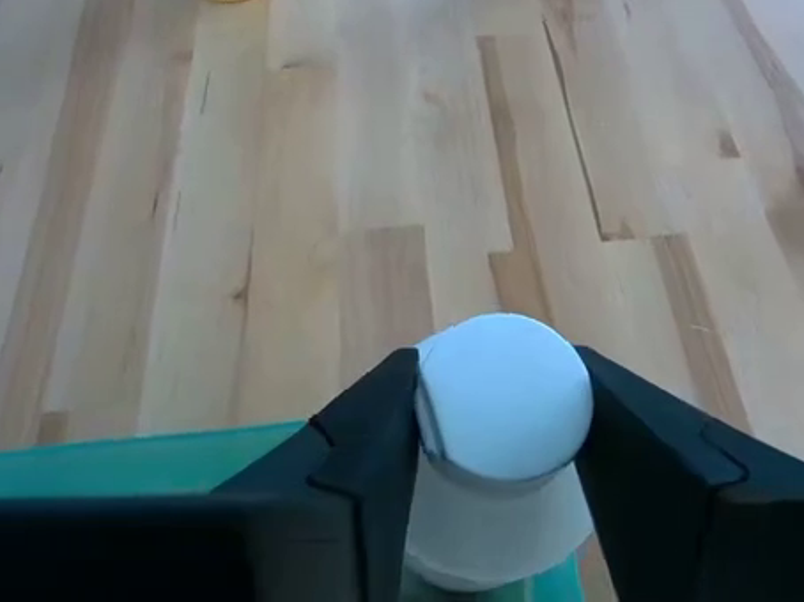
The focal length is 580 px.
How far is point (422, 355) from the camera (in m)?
0.10
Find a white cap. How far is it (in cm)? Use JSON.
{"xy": [498, 512], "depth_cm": 10.1}
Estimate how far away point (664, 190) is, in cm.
30.2
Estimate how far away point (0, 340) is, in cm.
27.0
